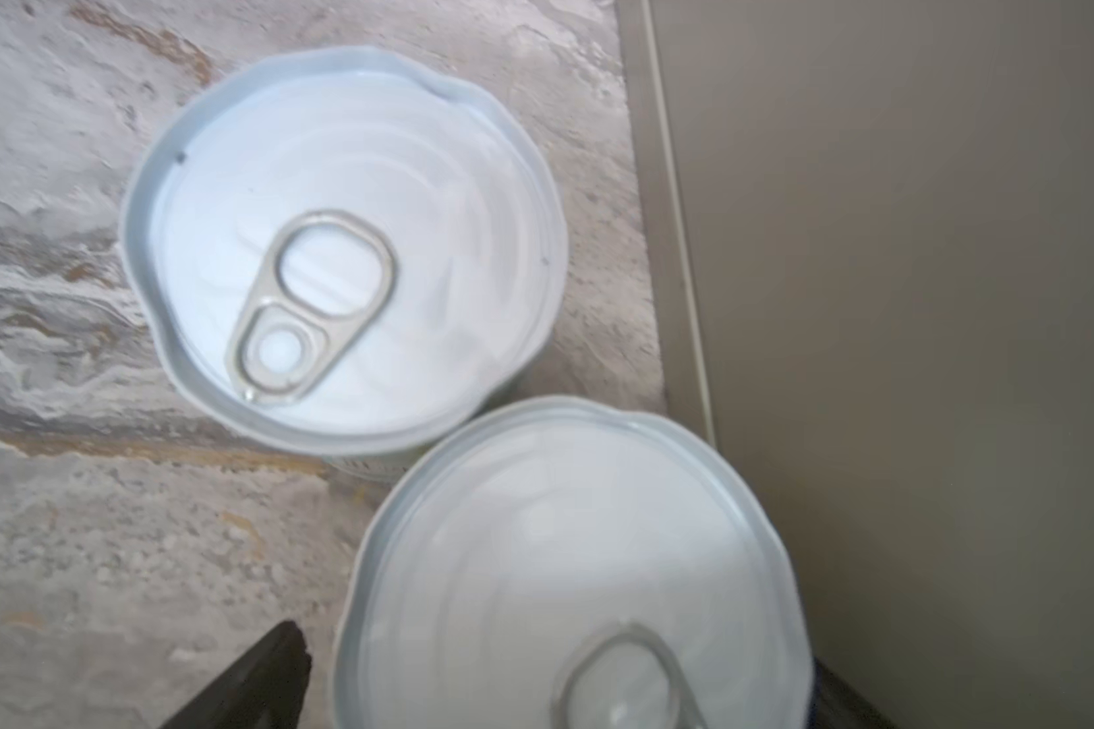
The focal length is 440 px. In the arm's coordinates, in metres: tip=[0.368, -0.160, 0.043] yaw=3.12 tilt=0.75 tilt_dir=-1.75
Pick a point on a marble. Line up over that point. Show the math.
Marble: pixel (113, 540)
Going straight down, the gripper lands at: (499, 617)
Error right in the image ≈ -0.101 m
Error up in the image ≈ 0.021 m
Image right, in the arm's axes = (cos(yaw), sin(yaw)) = (cos(3.12), sin(3.12)) = (-1.000, 0.022)
Image up, in the arm's axes = (-sin(yaw), cos(yaw)) = (-0.022, -1.000)
Move = error right × image right + error up × image up = -0.101 × (-1.000, 0.022) + 0.021 × (-0.022, -1.000) = (0.101, -0.023) m
Goal = tip + move = (0.368, -0.160) + (0.101, -0.023) = (0.469, -0.183) m
Distance to move = √(0.101² + (-0.023)²) = 0.104 m
Lined up already (within 0.02 m)? 0.104 ≥ 0.02, so no
